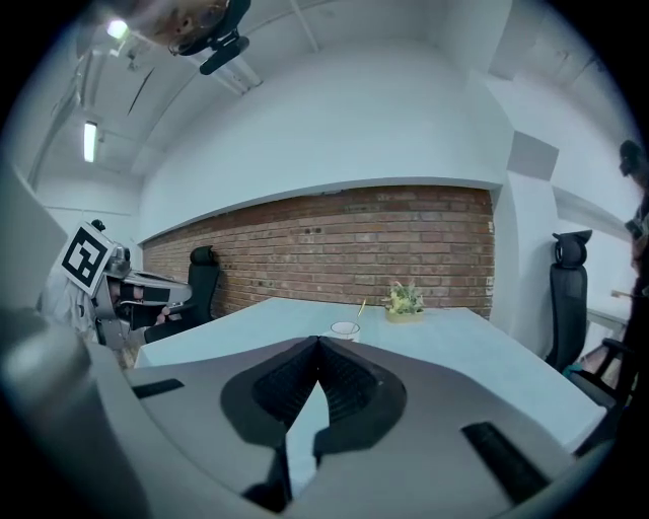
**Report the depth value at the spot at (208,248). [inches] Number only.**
44.4

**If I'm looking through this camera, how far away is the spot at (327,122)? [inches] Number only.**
29.4

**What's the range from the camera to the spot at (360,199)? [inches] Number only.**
33.1

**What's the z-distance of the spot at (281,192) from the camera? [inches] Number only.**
33.5

